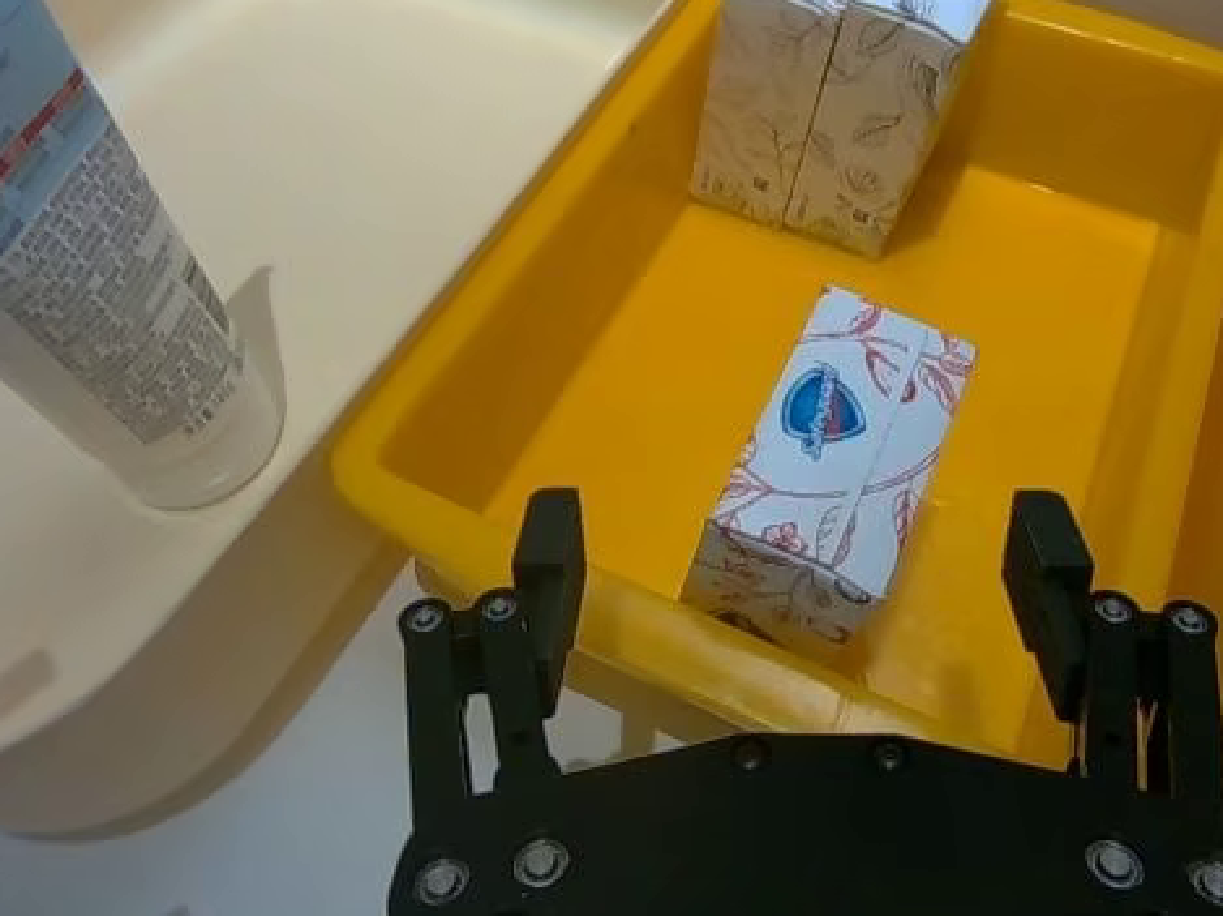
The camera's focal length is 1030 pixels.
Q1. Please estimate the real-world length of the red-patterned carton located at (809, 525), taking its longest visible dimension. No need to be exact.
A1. about 0.07m

